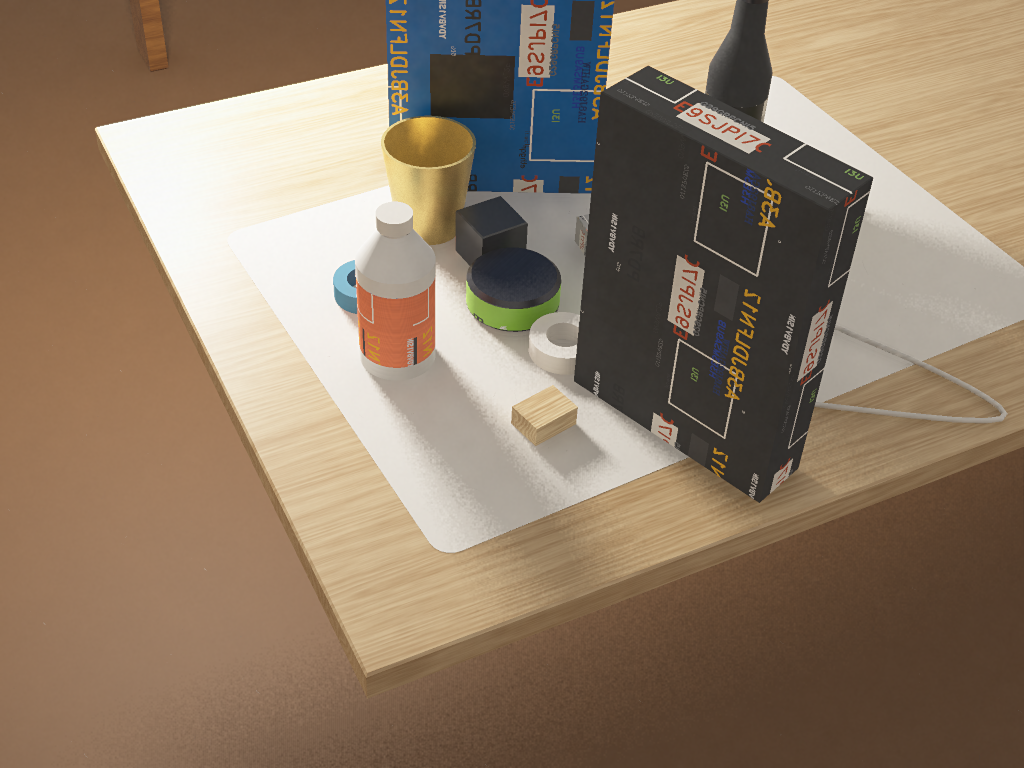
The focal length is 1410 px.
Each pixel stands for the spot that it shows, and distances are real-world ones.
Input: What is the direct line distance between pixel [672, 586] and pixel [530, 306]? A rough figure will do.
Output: 0.7 m
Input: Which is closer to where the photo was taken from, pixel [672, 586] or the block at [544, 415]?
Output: The block at [544, 415]
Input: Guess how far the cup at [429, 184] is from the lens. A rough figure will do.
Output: 1.3 m
